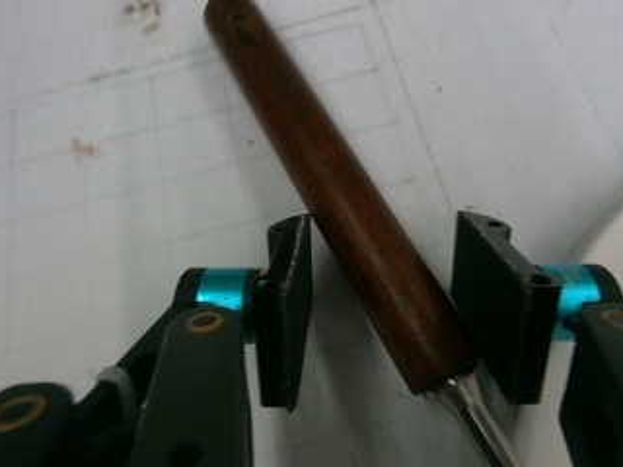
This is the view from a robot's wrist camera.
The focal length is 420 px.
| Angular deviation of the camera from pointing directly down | 21° |
